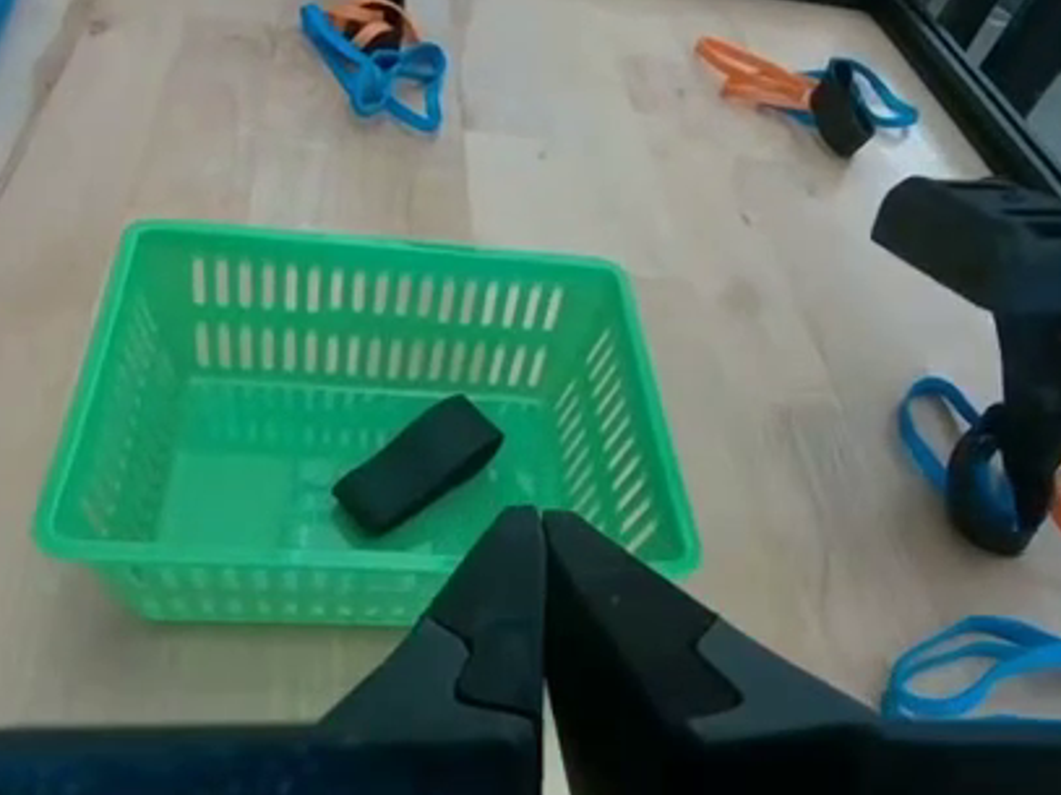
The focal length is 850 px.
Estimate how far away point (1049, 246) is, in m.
0.209
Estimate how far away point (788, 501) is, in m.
0.290
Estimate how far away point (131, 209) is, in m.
0.331
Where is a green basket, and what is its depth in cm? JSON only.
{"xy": [196, 566], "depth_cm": 18.2}
